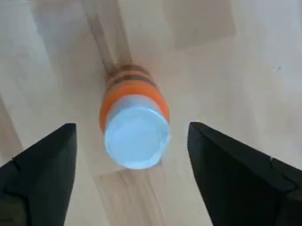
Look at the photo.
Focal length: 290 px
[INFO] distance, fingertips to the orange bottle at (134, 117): 1.0 centimeters
